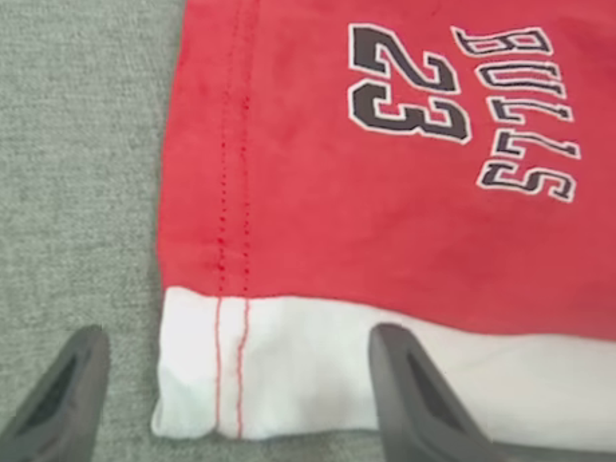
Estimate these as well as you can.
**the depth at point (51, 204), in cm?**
Approx. 12.8 cm

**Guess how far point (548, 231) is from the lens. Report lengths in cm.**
Approx. 15.7 cm

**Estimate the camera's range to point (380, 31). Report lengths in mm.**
Approx. 180 mm

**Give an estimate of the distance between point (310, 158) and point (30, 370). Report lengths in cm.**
Approx. 7.3 cm

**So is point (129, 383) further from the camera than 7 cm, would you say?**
Yep

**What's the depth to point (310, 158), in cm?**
Approx. 14.6 cm

